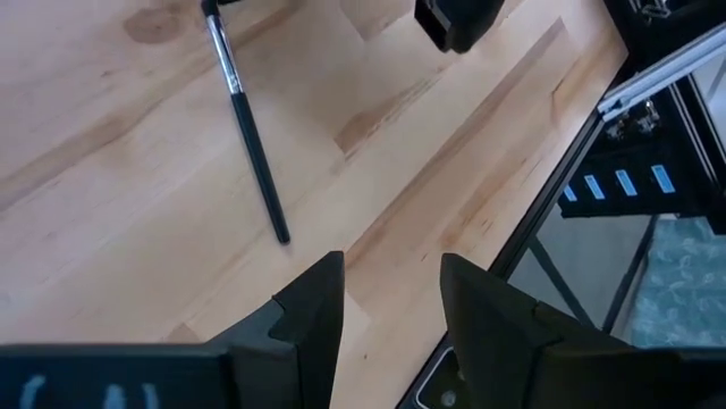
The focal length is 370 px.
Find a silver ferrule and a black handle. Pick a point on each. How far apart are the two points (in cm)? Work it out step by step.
Silver ferrule: pixel (216, 26), depth ≈ 18.9 cm
Black handle: pixel (243, 111), depth ≈ 19.2 cm
Offset across the image ≈ 4.5 cm
Depth offset = 19.2 - 18.9 = 0.3 cm
Total distance = √(offset across the image² + depth offset²) = √(4.5² + 0.3²) = 4.5 cm
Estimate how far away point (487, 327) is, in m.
0.076
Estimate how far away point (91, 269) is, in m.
0.160
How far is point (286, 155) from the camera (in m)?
0.206
